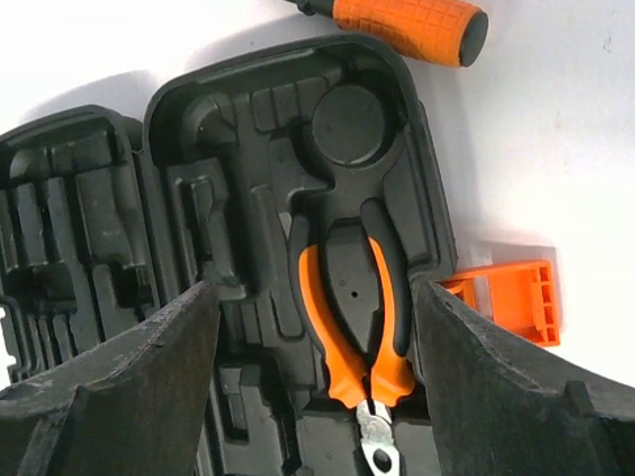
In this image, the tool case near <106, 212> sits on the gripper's left.
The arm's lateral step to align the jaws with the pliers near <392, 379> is thirty-four millimetres to the right.
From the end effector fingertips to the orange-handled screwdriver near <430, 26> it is one hundred twenty-three millimetres.
